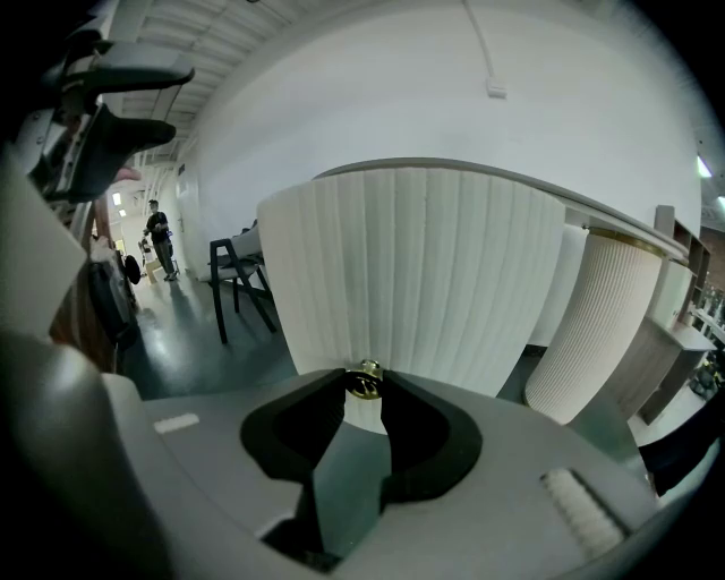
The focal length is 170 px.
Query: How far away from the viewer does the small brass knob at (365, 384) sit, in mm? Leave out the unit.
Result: 99
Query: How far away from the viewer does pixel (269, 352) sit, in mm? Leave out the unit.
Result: 863
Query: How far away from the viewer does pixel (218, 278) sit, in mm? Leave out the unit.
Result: 745
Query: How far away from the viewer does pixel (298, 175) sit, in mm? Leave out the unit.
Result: 900
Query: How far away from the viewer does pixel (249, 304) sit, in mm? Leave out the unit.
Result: 1307
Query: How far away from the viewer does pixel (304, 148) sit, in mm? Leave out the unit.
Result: 822
